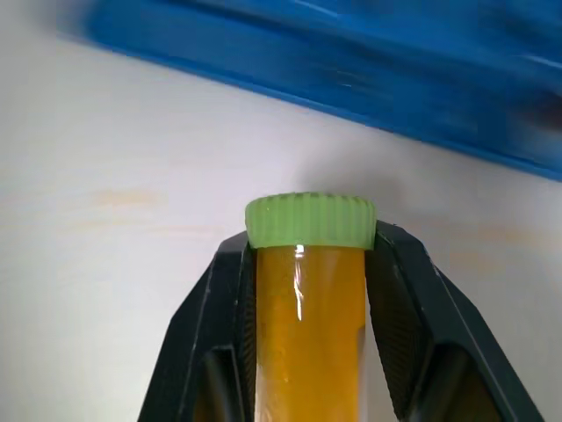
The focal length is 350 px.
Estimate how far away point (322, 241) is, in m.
0.078
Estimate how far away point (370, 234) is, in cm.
8.3
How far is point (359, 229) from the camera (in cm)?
8.1
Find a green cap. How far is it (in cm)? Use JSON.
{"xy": [309, 219], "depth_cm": 7.8}
